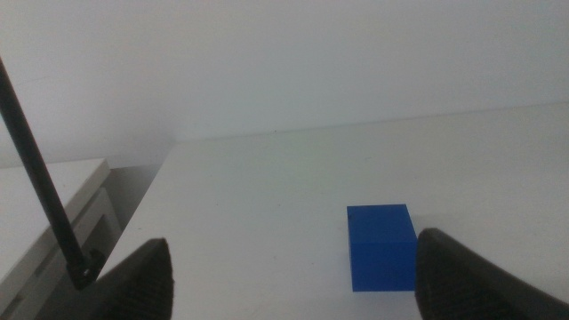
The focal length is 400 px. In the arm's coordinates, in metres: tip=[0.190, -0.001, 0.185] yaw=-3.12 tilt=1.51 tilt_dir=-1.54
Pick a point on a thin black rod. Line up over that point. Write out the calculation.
Thin black rod: pixel (39, 178)
Where the gripper would land: below the image
Gap right in the image ≈ -0.271 m
Gap up in the image ≈ 0.282 m
Image right, in the arm's axes = (cos(yaw), sin(yaw)) = (cos(-3.12), sin(-3.12)) = (-1.000, -0.022)
Image up, in the arm's axes = (-sin(yaw), cos(yaw)) = (0.022, -1.000)
Move = gap right × image right + gap up × image up = -0.271 × (-1.000, -0.022) + 0.282 × (0.022, -1.000) = (0.277, -0.276) m
New position = tip + move = (0.190, -0.001) + (0.277, -0.276) = (0.467, -0.277) m
Length of the move = √(0.277² + (-0.276)²) = 0.391 m
Lined up before the move (within 0.02 m)? 0.391 ≥ 0.02, so no
